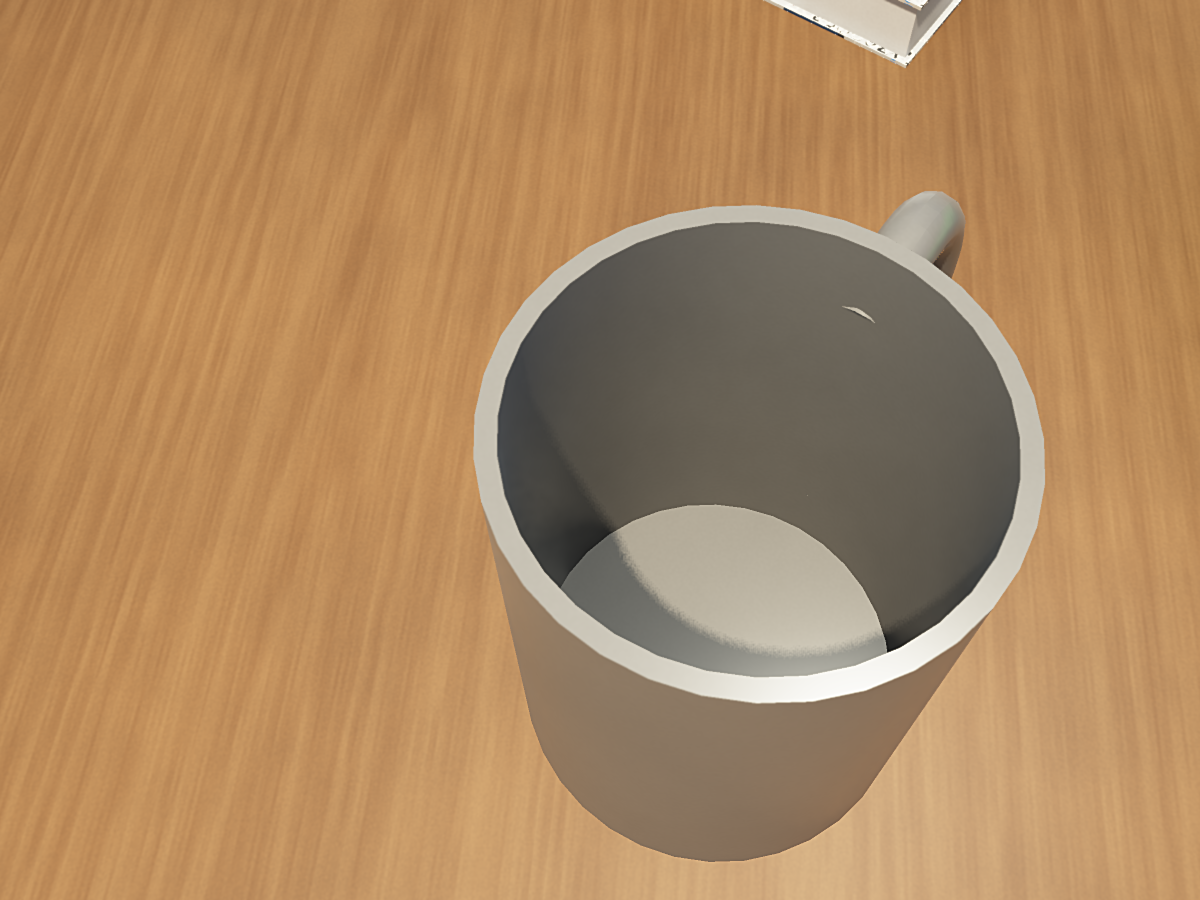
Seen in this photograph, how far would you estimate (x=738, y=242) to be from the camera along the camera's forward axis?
7.13 inches

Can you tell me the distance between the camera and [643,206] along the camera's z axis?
29.9 centimetres

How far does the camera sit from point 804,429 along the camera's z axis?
222 millimetres

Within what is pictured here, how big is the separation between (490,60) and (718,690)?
224mm

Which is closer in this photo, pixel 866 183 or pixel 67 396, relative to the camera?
pixel 67 396

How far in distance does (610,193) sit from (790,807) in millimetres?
161

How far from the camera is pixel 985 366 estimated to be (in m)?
0.168

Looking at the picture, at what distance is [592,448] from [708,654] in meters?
0.051

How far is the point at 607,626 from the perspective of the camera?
24.4 cm

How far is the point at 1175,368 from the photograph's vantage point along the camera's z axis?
0.274 m

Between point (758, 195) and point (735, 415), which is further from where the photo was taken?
point (758, 195)

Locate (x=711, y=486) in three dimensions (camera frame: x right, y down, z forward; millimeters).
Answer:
(22, 7, 249)

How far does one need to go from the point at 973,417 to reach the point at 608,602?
0.093 m

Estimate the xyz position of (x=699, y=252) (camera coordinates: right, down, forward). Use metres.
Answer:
(0.014, -0.029, 0.182)

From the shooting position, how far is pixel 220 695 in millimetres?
243

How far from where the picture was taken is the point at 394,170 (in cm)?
30.6

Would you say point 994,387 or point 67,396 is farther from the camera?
point 67,396
